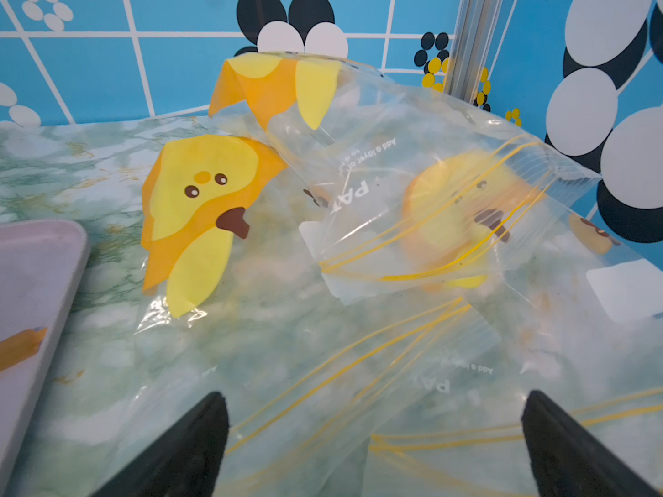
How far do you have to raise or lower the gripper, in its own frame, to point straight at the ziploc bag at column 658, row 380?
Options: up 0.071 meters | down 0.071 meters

down 0.071 meters

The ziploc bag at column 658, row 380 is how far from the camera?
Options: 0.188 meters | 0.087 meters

0.188 meters

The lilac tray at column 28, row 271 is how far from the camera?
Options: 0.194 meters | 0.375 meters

0.194 meters

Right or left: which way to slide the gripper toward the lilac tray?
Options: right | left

left

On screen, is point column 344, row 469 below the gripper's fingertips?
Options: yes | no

yes

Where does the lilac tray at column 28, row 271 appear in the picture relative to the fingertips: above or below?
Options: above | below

above

